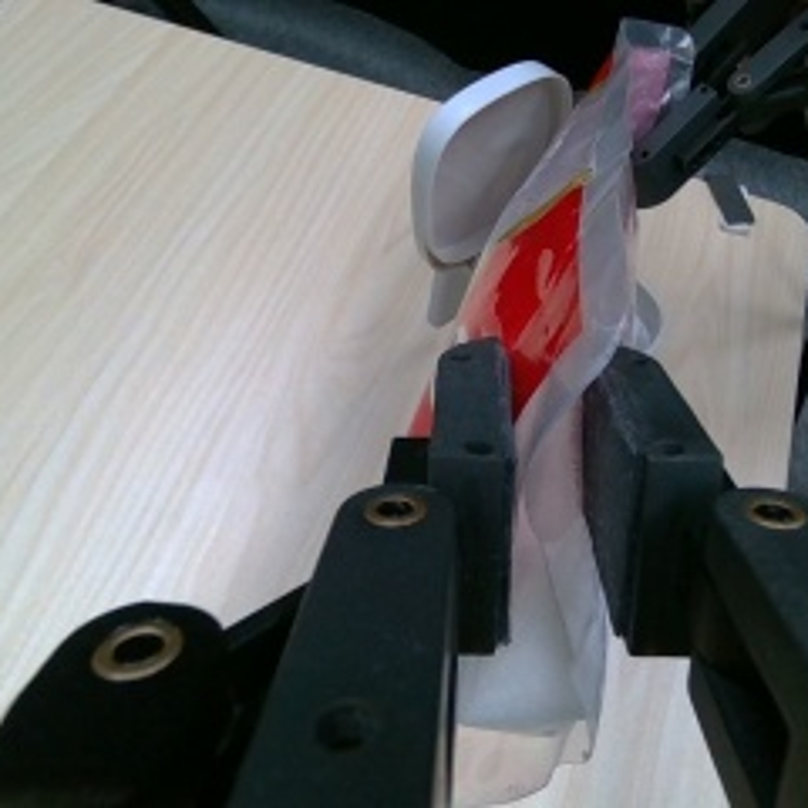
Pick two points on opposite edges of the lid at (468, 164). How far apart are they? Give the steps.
Physical size: about 7.7 cm
Opposite edges: (419, 241), (534, 63)
Size in the image = sqrt((534 - 419)^2 + (241 - 63)^2) = 212 px
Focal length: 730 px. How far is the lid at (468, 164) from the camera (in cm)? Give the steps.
Depth = focal length * physical size / size in the image = 730 * 7.7 / 212 = 26.5 cm
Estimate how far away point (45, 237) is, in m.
0.42
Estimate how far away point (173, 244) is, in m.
0.43
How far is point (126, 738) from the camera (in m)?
0.05
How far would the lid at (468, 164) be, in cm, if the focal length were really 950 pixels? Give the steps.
Depth = focal length * physical size / size in the image = 950 * 7.7 / 212 = 34.5 cm
